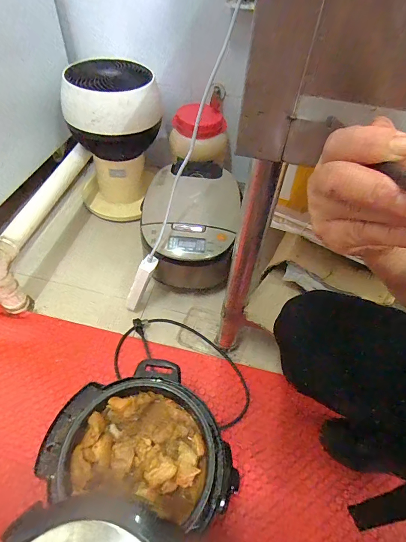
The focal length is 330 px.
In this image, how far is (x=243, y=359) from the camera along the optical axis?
80.1 cm

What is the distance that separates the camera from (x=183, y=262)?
2.548 ft

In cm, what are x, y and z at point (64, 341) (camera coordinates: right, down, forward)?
(-34.2, 17.5, 81.0)

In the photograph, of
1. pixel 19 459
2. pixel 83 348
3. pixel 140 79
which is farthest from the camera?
pixel 140 79

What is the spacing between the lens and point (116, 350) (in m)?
0.810

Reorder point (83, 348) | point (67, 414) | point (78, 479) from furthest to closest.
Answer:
point (83, 348)
point (67, 414)
point (78, 479)

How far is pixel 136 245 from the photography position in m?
1.010

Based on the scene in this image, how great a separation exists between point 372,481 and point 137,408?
1.639 ft

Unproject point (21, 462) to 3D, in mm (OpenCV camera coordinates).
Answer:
(-358, 377, 648)

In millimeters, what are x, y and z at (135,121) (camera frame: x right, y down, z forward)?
(-172, -378, 833)

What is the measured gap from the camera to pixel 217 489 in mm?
480

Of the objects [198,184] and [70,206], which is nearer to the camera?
[198,184]

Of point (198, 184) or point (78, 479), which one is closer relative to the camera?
point (78, 479)

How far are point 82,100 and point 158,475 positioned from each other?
78.5cm

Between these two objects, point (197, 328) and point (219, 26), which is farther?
point (219, 26)

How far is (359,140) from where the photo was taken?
0.179m

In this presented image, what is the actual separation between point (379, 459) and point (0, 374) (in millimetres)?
839

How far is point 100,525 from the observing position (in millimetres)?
324

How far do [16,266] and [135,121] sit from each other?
19.95 inches

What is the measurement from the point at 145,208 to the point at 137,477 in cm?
60.5

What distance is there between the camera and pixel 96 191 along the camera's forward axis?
1.031 m

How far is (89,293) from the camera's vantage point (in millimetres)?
919

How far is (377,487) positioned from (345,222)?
67.8 cm
